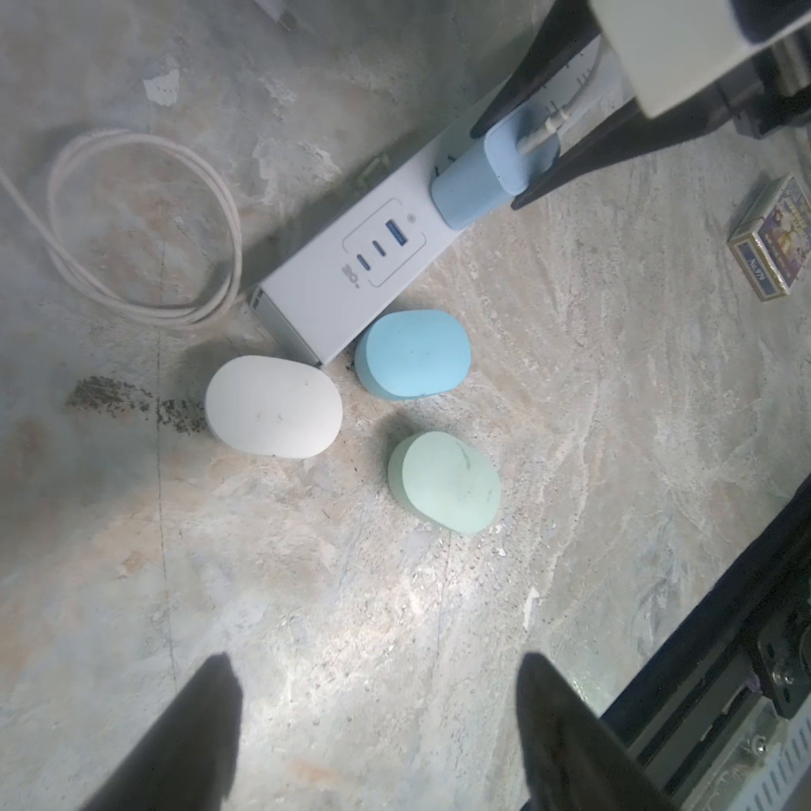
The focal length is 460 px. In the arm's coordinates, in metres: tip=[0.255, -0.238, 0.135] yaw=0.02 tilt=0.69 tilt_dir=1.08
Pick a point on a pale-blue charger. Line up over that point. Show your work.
Pale-blue charger: pixel (478, 176)
Where the gripper would land: (271, 560)
Offset right in the image ≈ 0.074 m
Offset up in the image ≈ 0.159 m
Image right, in the arm's axes = (cos(yaw), sin(yaw)) = (cos(0.02), sin(0.02)) = (1.000, 0.020)
Image up, in the arm's axes = (-sin(yaw), cos(yaw)) = (-0.020, 1.000)
Move = offset right × image right + offset up × image up = 0.074 × (1.000, 0.020) + 0.159 × (-0.020, 1.000) = (0.071, 0.160) m
Target = tip + move = (0.255, -0.238) + (0.071, 0.160) = (0.326, -0.078) m
Distance to move = √(0.071² + 0.160²) = 0.175 m
Lined up before the move (within 0.02 m)? 0.175 ≥ 0.02, so no
